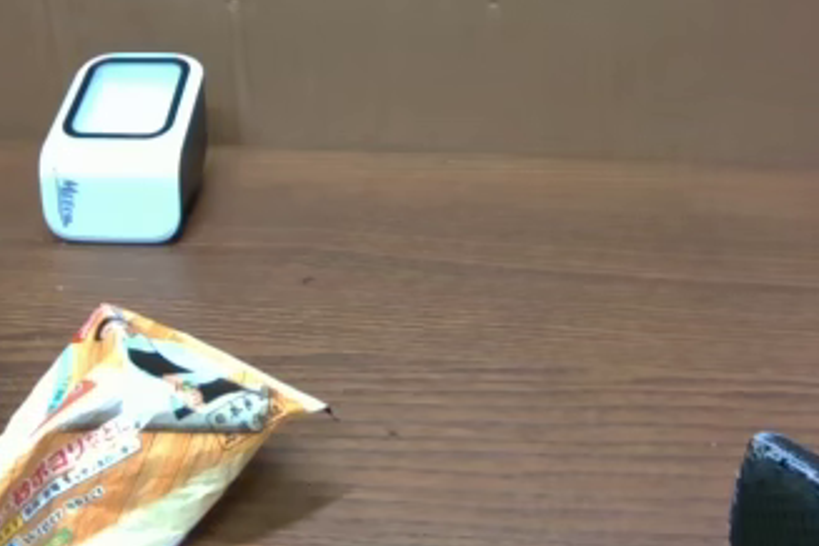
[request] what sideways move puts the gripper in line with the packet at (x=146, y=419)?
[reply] 70 millimetres to the left.
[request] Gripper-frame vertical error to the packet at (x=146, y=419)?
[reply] 131 millimetres down.
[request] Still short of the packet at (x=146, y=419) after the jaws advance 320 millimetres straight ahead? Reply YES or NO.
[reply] NO.
